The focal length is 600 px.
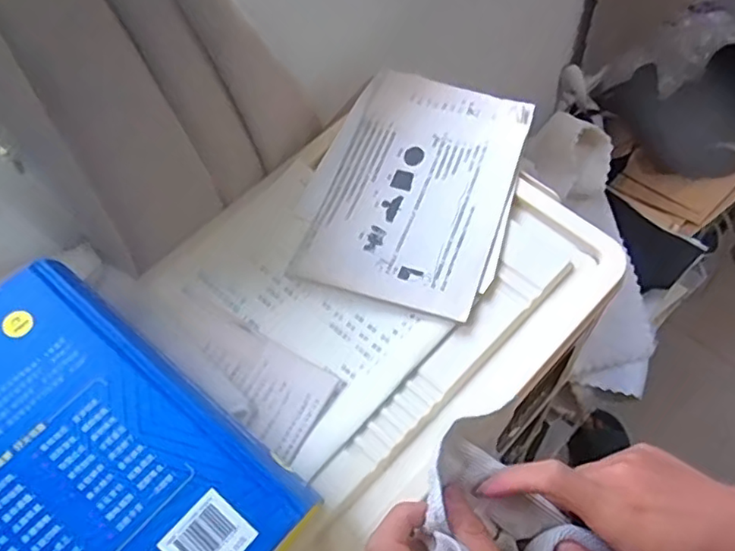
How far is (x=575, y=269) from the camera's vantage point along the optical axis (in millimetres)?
444

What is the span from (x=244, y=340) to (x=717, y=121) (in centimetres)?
95.9

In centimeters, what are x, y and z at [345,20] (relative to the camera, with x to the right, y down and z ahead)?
(-3.2, -38.0, 91.5)

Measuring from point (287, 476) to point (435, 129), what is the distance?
30.5 cm

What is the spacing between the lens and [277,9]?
2.928ft

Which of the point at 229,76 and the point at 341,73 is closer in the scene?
the point at 229,76

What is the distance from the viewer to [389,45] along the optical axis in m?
0.939

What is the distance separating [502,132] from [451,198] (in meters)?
0.075

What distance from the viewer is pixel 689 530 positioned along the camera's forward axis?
329 mm

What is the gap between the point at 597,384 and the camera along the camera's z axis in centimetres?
71.2

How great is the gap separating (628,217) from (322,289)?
0.500 meters

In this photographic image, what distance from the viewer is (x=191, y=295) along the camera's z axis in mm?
453

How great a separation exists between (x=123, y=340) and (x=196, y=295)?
10.1 cm

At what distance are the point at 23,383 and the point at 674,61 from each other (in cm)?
106.4

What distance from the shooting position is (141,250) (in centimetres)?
44.7

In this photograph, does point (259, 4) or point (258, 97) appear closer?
point (258, 97)

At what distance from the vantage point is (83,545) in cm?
30.9

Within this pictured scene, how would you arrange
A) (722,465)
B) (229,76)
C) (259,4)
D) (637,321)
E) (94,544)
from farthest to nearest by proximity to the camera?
(722,465) > (259,4) > (637,321) > (229,76) > (94,544)

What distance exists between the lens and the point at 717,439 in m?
1.518

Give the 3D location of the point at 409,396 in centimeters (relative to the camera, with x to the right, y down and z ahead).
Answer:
(2.8, 8.1, 40.5)

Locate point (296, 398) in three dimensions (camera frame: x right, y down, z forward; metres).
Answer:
(-0.047, 0.083, 0.408)

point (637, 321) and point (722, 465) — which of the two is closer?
point (637, 321)

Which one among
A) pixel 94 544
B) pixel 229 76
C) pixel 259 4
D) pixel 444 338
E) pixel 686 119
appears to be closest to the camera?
pixel 94 544
